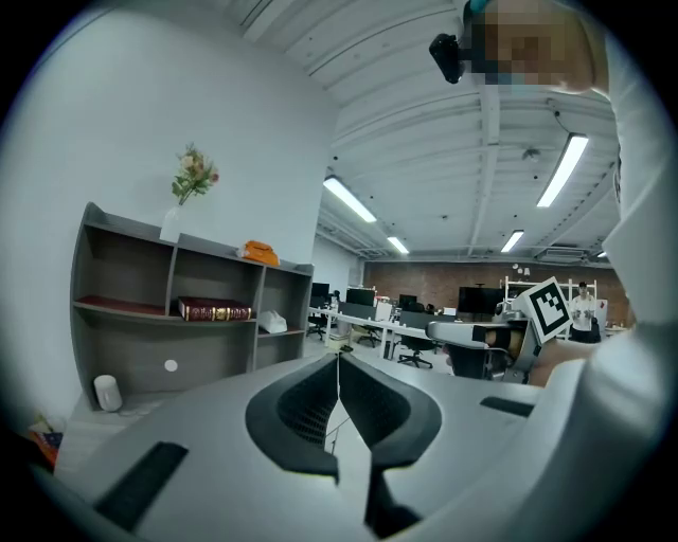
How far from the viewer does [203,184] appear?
0.393m

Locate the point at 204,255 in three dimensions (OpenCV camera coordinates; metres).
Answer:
(-0.512, -0.057, 0.501)

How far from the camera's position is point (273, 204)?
2.459ft

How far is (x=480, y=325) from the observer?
14.4cm

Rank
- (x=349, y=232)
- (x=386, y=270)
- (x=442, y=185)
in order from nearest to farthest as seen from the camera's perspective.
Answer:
(x=442, y=185) → (x=349, y=232) → (x=386, y=270)

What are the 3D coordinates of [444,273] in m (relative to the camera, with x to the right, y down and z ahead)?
(3.186, 0.091, 4.364)

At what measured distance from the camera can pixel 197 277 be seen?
0.483 m

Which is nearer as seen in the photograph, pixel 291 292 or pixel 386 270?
pixel 291 292

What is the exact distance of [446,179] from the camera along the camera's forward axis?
187.1 cm

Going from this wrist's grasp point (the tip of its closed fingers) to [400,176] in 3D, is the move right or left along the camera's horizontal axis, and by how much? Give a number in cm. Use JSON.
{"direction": "right", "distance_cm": 88.0}

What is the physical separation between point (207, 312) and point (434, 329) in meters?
0.559

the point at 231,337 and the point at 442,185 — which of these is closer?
the point at 231,337

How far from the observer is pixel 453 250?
13.478 feet

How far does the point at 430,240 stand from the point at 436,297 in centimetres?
176.3

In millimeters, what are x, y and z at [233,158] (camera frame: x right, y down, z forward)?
(-482, -512, 558)

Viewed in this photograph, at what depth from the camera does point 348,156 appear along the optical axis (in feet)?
6.059

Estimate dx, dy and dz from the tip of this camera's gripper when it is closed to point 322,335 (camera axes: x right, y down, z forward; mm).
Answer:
(-420, 1500, 3566)

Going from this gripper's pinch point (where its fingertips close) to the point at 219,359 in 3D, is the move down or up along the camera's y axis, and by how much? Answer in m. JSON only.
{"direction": "down", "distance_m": 0.322}

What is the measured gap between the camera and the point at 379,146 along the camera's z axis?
63.69 inches

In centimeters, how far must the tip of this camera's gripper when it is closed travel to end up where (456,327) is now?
14.4

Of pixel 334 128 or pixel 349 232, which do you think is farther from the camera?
pixel 349 232

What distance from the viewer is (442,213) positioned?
2.708 metres

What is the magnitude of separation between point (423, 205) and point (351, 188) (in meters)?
1.363

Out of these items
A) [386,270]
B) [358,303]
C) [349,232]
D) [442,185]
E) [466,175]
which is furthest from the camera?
[386,270]

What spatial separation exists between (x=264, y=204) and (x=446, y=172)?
2.334 m

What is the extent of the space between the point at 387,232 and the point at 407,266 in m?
1.657

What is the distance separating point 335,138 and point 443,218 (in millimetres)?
2591
